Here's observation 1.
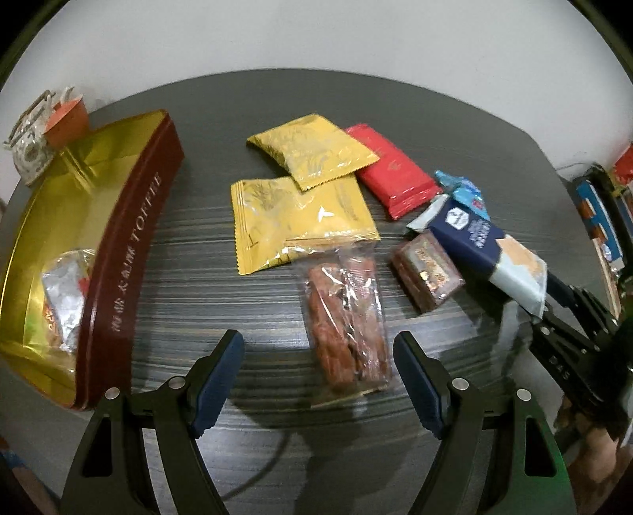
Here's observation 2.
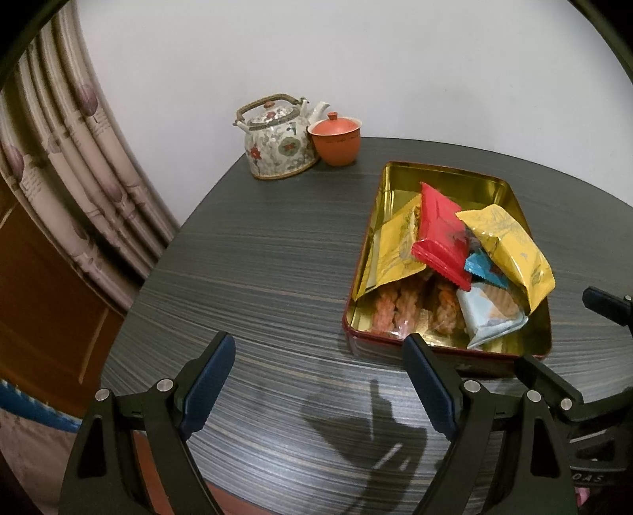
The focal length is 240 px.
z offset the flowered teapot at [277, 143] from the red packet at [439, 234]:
17.7 cm
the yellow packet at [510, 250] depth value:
13.7 cm
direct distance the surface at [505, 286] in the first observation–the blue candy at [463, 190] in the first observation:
8.9 cm
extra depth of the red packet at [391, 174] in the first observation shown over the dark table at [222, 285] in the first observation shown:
3.5 cm
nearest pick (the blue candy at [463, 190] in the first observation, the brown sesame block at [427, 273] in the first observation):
The brown sesame block
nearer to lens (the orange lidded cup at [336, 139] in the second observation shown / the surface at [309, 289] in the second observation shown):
The surface at [309, 289] in the second observation shown
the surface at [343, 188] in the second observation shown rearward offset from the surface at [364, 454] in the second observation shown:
20.8 cm
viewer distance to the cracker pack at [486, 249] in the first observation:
14.5 cm
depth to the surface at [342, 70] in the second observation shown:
35.1 cm
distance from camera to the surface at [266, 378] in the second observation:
19.9 cm
